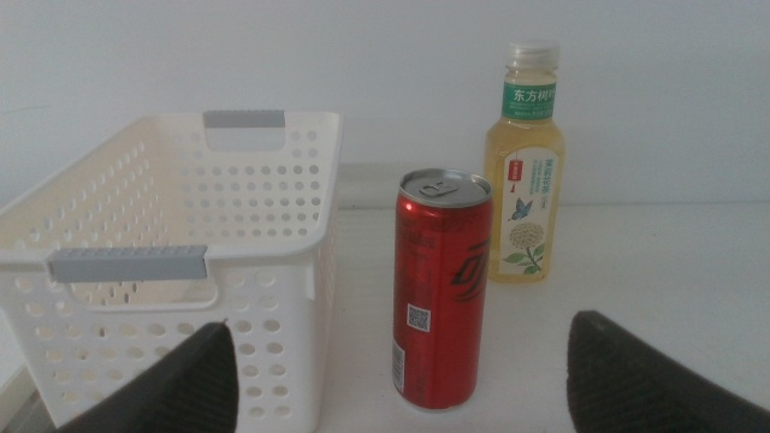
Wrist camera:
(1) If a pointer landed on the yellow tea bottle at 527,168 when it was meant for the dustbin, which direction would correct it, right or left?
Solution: left
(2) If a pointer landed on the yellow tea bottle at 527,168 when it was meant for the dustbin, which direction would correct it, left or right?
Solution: left
